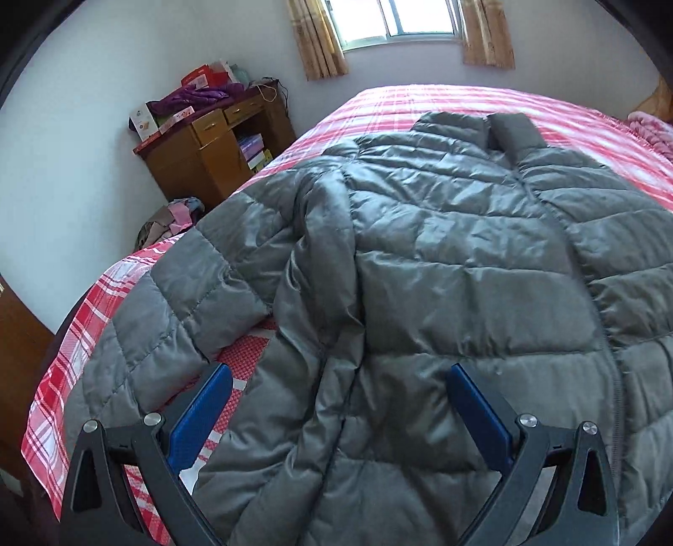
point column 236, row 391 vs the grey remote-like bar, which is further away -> no grey remote-like bar in this image
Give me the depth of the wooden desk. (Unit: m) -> 1.186 metres
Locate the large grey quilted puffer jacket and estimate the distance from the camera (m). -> column 442, row 260, 0.137 metres
